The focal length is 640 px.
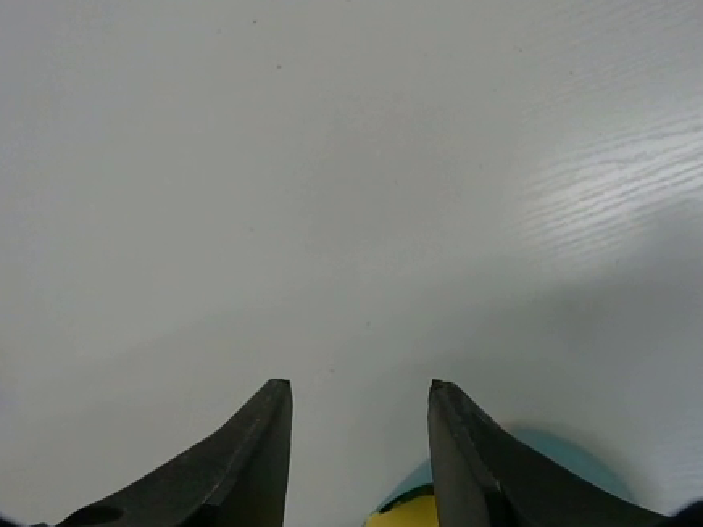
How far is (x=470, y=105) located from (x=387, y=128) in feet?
0.167

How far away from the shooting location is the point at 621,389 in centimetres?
33.4

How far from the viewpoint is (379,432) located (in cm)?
40.0

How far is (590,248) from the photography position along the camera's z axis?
0.336m

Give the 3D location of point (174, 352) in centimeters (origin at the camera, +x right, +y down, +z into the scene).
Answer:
(-13.0, 6.6, 46.9)

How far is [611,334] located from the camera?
13.17 inches

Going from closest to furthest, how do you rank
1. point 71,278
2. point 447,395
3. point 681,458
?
point 447,395, point 681,458, point 71,278

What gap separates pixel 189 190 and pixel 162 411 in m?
0.169

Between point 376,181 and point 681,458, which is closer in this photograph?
point 681,458

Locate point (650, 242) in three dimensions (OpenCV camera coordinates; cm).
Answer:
(15.5, -1.1, 32.3)

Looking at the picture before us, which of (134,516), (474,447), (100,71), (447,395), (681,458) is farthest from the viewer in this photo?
(100,71)

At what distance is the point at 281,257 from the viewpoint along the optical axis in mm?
422

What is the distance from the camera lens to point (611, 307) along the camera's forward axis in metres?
0.334

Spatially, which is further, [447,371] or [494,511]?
[447,371]

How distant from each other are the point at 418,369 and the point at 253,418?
0.281 metres

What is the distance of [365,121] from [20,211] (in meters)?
0.316

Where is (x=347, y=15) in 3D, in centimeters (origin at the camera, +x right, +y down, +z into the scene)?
(-0.2, -14.9, 38.8)

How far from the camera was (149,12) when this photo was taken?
453 mm

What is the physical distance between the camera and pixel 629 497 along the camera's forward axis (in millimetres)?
335

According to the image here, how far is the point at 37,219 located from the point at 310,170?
25.5 cm

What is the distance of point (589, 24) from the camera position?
0.328 metres

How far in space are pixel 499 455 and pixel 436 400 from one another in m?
0.036

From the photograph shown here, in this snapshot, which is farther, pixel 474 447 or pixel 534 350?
pixel 534 350
